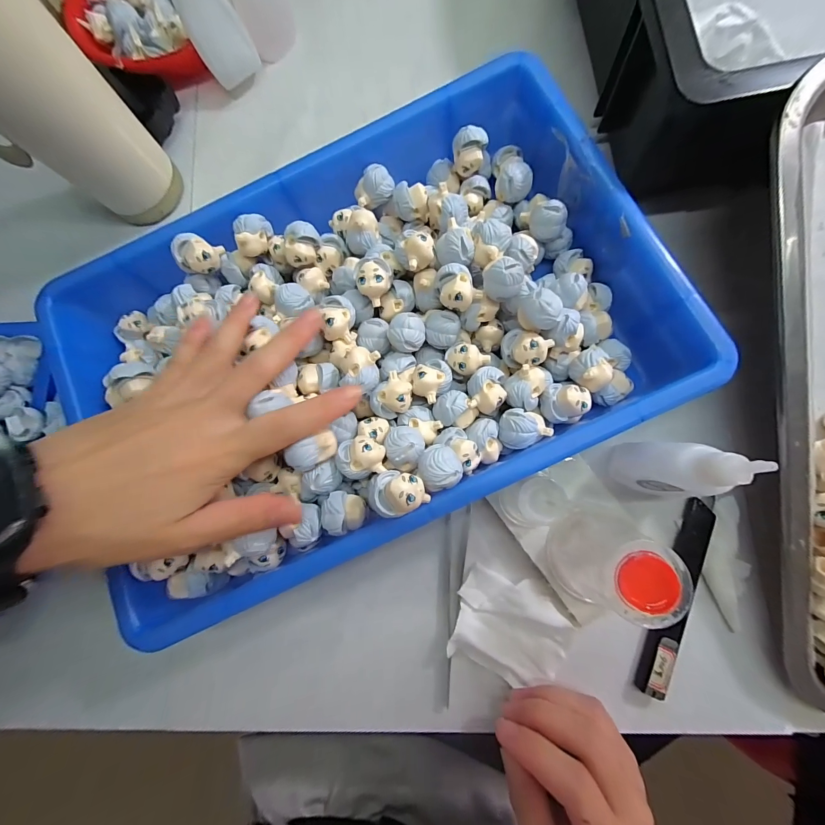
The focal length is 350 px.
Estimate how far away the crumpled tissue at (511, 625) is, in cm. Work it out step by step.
Opposite edges: (459, 591), (574, 632)
Real span ~ 7.9 cm
Span in pixels = sqrt((574 - 459)**2 + (632 - 591)**2) = 122 px
Depth = focal length * real span / span in pixels = 350 * 7.9 / 122 = 22.7 cm
